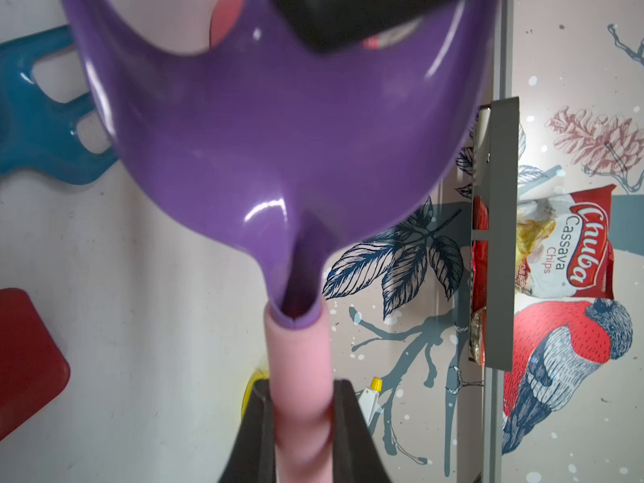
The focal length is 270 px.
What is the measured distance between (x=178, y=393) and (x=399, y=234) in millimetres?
513

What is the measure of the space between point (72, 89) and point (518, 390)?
2.609 feet

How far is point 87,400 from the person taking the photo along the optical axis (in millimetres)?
176

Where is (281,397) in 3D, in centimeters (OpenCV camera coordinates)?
(-1.1, 4.0, 7.4)

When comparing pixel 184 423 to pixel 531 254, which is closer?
pixel 184 423

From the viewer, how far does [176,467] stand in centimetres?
26.1

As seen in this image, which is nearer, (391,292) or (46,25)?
(46,25)

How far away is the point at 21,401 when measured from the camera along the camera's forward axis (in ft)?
0.429

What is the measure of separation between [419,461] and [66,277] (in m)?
0.761

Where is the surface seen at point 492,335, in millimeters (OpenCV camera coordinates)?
(263, 135, 432)

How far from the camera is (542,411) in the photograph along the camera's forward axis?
572 mm

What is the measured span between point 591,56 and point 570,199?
0.293 m

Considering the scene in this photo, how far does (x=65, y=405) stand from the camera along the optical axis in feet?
0.536

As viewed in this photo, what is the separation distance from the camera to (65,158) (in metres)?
0.153

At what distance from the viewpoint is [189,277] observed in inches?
10.69

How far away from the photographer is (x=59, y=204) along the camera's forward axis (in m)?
0.157

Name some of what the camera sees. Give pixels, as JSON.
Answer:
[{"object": "purple-pink fork", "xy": [291, 138]}]

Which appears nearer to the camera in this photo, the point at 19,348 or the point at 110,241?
the point at 19,348
